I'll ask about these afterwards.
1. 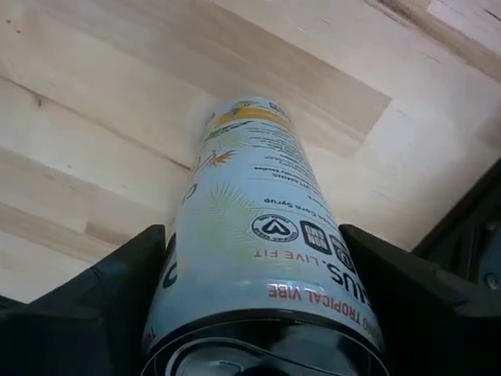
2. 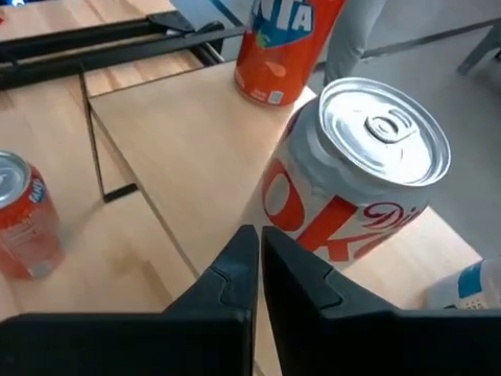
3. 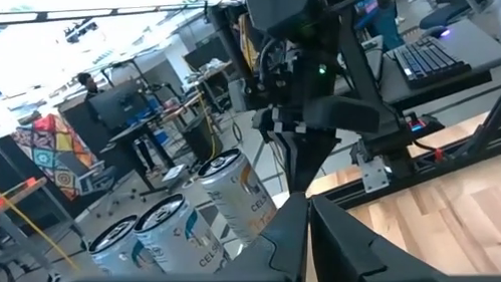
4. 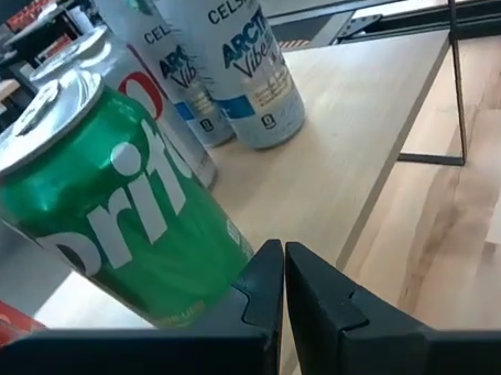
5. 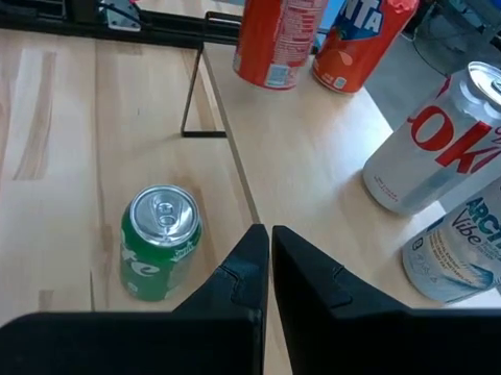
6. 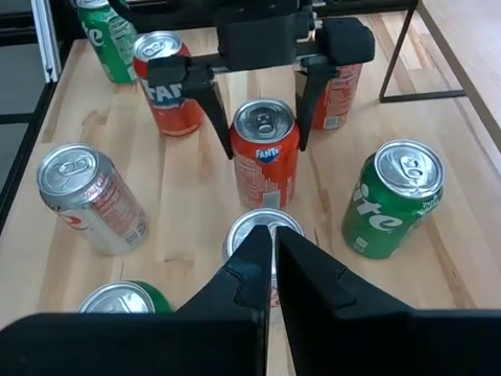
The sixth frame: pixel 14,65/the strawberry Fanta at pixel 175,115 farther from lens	pixel 14,65
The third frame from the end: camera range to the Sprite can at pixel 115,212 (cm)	12.1
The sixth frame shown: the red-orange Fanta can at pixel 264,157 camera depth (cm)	29.5
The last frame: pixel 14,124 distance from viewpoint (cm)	172.7
